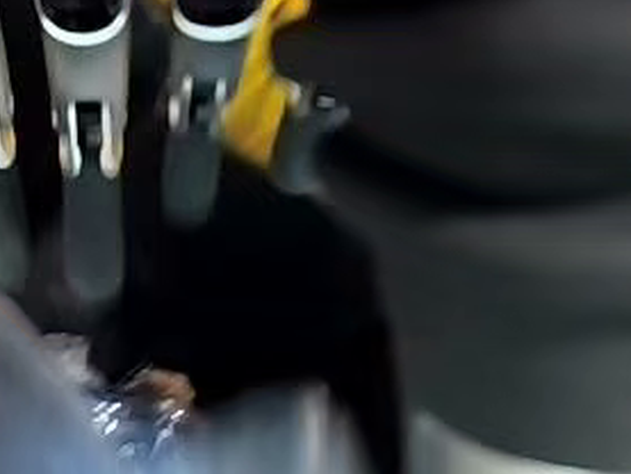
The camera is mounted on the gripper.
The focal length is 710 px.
how far away is the spot at pixel [283, 51] from the camera in this shot -> Approx. 7.9 cm.
How far off is the spot at pixel [379, 153] from whoever took this picture? -> Approx. 7.5 cm.
I want to know how far the spot at pixel [342, 1] is from the camera. -> Approx. 6.8 cm.
Estimate depth: the spot at pixel [383, 90]. -> Approx. 7.0 cm.
